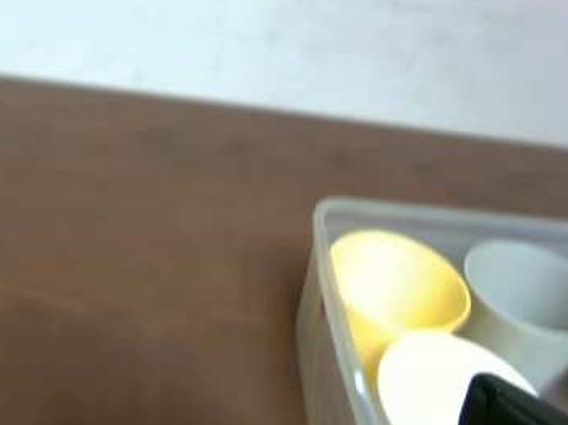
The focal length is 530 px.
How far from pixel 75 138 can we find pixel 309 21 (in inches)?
10.94

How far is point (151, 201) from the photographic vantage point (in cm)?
45.8

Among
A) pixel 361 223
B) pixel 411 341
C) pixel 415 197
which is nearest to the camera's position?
pixel 411 341

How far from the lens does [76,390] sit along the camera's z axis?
29.1cm

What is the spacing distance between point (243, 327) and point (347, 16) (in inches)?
14.65

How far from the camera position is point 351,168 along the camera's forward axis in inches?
23.00

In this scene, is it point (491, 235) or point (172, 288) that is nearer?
point (491, 235)

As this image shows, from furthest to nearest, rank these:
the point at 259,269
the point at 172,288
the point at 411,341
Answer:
the point at 259,269, the point at 172,288, the point at 411,341

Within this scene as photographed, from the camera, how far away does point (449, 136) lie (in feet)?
2.325

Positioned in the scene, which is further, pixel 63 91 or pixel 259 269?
pixel 63 91

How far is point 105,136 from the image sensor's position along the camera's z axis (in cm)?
53.1

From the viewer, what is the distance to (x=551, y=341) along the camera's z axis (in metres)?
0.287

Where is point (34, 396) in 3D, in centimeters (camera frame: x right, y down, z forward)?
(-14.2, 10.5, 28.1)

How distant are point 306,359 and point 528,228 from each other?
16.4 centimetres

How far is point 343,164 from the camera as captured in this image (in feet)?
1.940

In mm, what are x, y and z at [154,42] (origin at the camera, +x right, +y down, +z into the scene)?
(-145, -189, 574)

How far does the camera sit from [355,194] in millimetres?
539

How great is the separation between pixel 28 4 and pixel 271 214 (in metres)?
0.349

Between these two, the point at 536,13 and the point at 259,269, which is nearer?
the point at 259,269

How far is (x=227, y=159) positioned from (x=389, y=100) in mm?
220

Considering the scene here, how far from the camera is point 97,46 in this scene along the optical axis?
56.9cm

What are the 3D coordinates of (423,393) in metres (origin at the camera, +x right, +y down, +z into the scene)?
(0.061, 0.081, 0.246)

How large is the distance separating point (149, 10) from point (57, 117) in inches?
5.97
